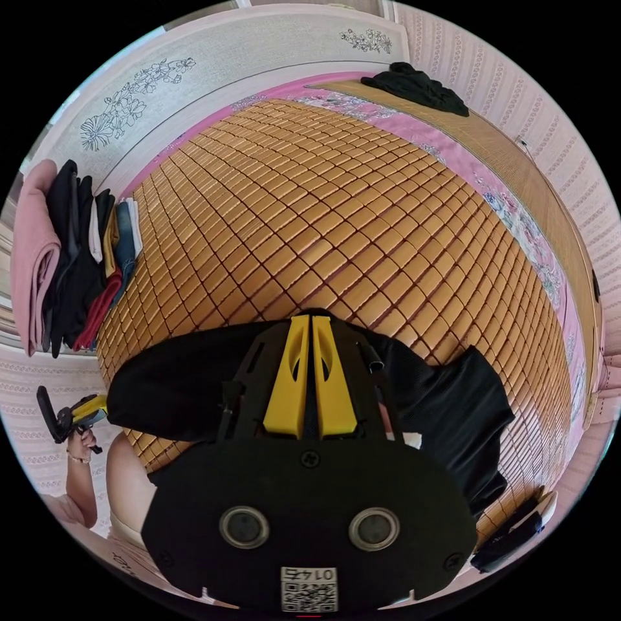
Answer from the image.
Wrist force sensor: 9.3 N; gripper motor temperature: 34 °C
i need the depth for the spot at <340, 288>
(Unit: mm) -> Around 179 mm
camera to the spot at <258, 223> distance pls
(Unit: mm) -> Around 204 mm
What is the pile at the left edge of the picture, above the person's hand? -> A stack of folded clothes
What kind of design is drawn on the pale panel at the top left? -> Flowers in dark outline
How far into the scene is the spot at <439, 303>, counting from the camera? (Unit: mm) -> Around 169 mm
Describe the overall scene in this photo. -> A fisheye view shows a gripper with yellow fingers over a bed covered by a tan mat made of small tiles. Dark clothing lies on the mat by the gripper, and a stack of folded clothes is on the left. A person's hand is holding another gripper at the lower left.
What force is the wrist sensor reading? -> 9.3 N
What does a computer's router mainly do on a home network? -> Passes data between devices and the internet
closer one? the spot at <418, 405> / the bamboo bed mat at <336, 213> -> The spot at <418, 405>
